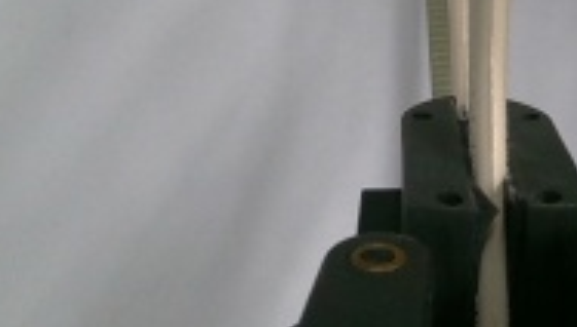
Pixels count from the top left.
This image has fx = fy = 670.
(1) distance from the point at (260, 121) to the point at (143, 306) (millimeters)? Roughly is fine. Answer in JSON.
Solution: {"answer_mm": 52}
(2) Depth estimate for the point at (143, 306), please. Report lengths in millimeters. Roughly is fine. Answer in JSON.
Solution: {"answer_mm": 153}
(3) In terms of depth, which comes first from the camera: the point at (75, 94) or the point at (384, 319)? Answer in JSON.
Solution: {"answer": "point at (384, 319)"}
(4) Need the farther of the point at (137, 251) and the point at (362, 47) from the camera. Answer in JSON.
Solution: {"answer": "point at (362, 47)"}
(5) Checking: how far is the point at (251, 313) from my camera right now (millimeters)? Roughly is fine. Answer in JSON.
Solution: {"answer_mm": 157}
(6) Estimate the distance between the camera and the point at (260, 121). Report lengths in millimeters. Roughly is fine. Answer in JSON.
Solution: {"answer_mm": 175}
